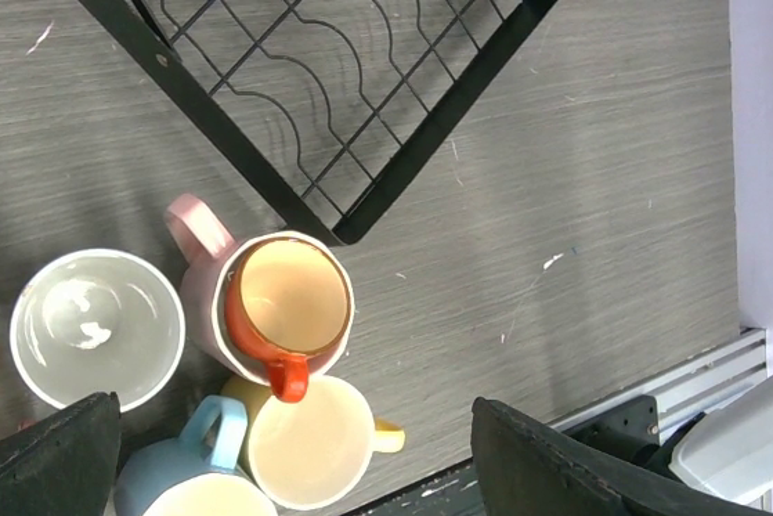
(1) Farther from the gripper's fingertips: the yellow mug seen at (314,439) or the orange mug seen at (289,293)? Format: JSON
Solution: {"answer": "yellow mug"}
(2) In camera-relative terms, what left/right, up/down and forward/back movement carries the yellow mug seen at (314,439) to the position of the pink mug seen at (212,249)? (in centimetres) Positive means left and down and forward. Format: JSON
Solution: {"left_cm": 5, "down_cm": -11, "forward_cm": -4}
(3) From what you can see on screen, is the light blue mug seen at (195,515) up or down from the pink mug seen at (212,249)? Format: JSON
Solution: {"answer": "down"}
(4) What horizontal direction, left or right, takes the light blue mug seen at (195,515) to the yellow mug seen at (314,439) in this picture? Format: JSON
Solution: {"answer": "right"}
